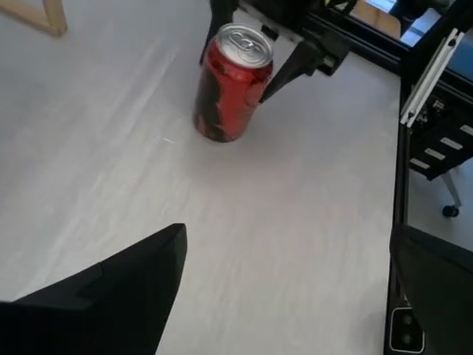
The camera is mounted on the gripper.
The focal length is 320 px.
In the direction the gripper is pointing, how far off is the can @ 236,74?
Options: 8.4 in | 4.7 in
8.4 in
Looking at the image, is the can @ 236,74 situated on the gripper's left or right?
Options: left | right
left
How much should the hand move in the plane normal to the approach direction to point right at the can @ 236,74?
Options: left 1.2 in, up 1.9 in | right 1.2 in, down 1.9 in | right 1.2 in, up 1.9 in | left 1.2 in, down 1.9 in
left 1.2 in, up 1.9 in
